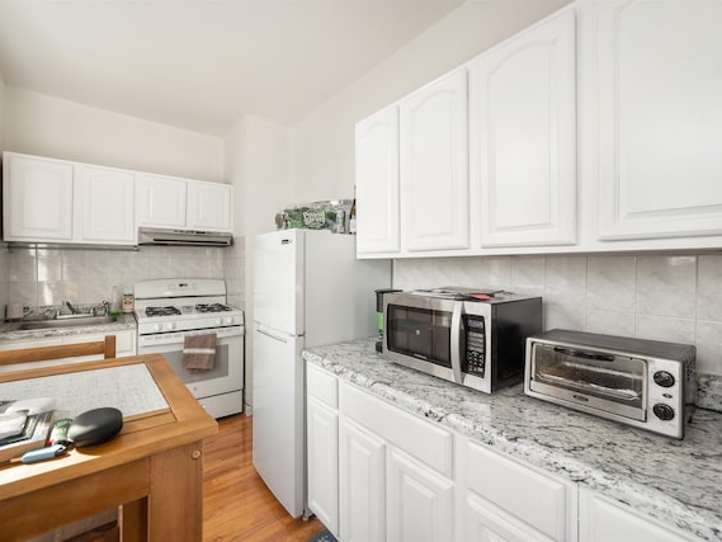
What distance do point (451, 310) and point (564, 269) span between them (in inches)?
20.9

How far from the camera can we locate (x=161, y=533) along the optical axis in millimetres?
786

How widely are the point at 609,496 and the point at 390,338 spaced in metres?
0.96

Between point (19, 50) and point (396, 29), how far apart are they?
2.44 m

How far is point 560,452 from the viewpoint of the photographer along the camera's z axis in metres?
0.81

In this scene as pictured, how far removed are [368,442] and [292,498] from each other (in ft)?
2.46

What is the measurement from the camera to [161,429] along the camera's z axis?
2.68 feet

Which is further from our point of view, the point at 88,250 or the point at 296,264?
the point at 88,250

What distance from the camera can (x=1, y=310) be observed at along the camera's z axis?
2.59 metres

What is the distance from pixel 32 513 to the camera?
0.66 m

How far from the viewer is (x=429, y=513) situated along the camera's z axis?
1.11 m

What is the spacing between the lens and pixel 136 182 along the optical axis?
2919 mm

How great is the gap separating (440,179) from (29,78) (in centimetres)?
321

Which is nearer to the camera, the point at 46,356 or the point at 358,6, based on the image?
the point at 46,356

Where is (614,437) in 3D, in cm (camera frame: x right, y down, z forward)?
(68, 45, 88)

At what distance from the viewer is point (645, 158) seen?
92 centimetres

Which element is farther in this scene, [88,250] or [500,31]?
[88,250]

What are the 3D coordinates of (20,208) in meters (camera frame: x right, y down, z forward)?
(-2.47, -0.45, 2.49)

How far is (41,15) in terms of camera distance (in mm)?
1903

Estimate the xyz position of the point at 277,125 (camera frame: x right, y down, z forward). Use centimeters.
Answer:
(-81, -142, 327)

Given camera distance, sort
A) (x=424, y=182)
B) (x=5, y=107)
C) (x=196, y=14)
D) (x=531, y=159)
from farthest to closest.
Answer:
(x=5, y=107), (x=196, y=14), (x=424, y=182), (x=531, y=159)

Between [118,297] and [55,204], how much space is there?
3.00 ft

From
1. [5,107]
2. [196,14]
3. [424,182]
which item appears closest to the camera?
[424,182]
